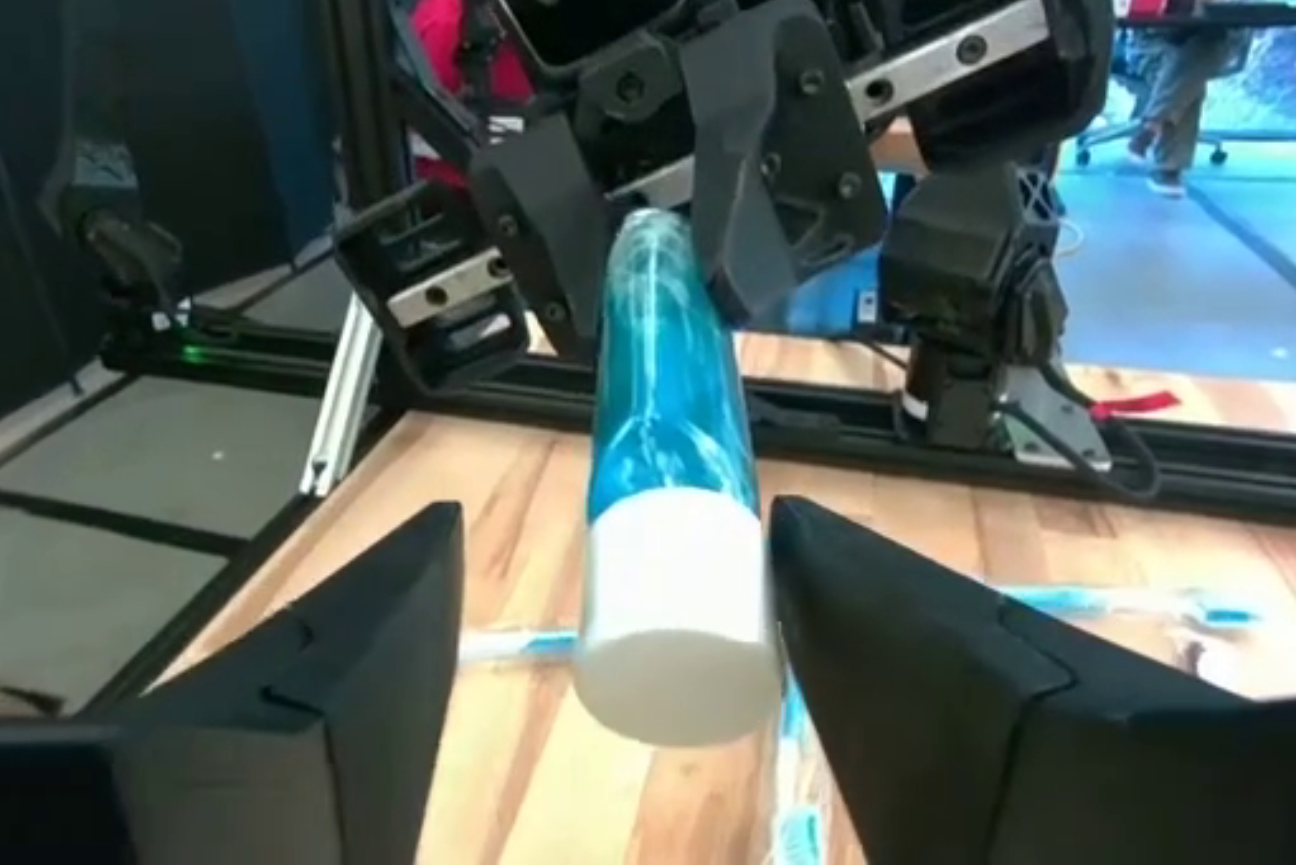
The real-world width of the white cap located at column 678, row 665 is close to 0.8 inches.
